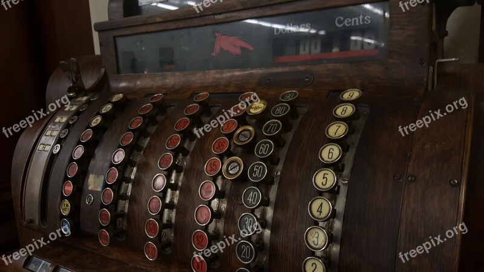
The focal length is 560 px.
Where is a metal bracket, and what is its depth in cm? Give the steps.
Location: (73, 76)
Edge pixels: (69, 60), (79, 93)
Apparent span = sqrt((79 - 69)**2 + (93 - 60)**2) = 34 px
Physical span ~ 5.5 cm
Distance from the camera = focal length * physical span / apparent span = 560 * 5.5 / 34 = 90.6 cm
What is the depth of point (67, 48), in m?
1.208
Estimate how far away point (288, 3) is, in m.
0.696
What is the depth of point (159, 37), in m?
0.813
